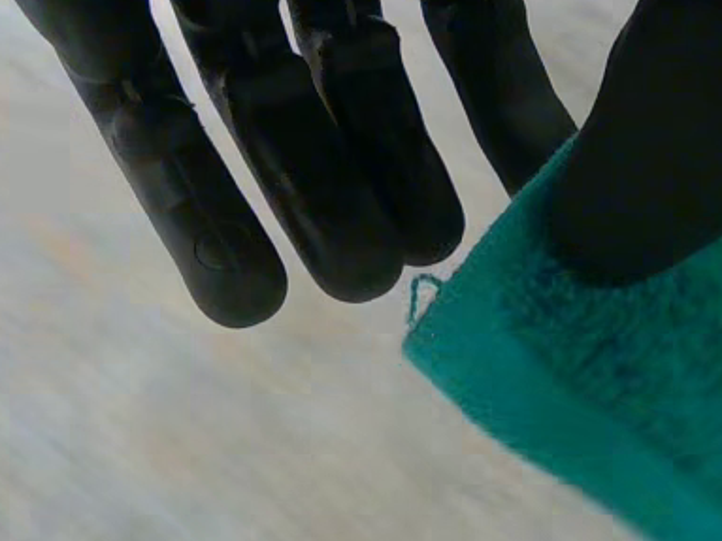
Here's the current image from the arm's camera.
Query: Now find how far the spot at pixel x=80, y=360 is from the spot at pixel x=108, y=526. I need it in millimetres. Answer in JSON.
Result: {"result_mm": 125}
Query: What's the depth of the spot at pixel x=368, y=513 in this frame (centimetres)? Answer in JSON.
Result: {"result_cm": 51.5}
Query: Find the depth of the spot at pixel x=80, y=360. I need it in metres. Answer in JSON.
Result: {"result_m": 0.577}
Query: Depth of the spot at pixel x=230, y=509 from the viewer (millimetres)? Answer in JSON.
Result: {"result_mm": 531}
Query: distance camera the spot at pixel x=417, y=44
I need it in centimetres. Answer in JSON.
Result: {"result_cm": 60.1}
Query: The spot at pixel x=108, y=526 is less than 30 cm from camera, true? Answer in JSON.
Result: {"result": false}
